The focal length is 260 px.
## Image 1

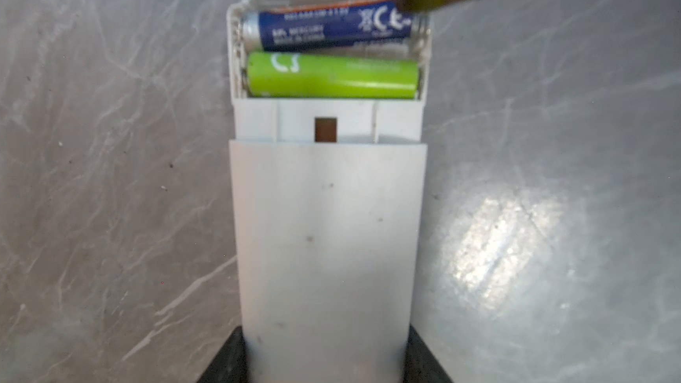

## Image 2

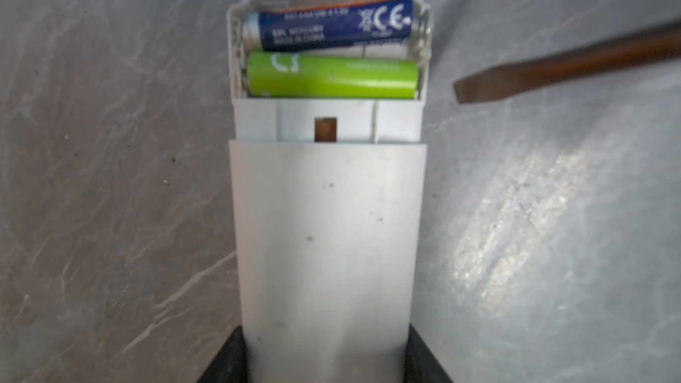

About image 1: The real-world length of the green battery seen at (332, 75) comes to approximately 1.8 inches.
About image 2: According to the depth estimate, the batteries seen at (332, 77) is 2.6 inches from the camera.
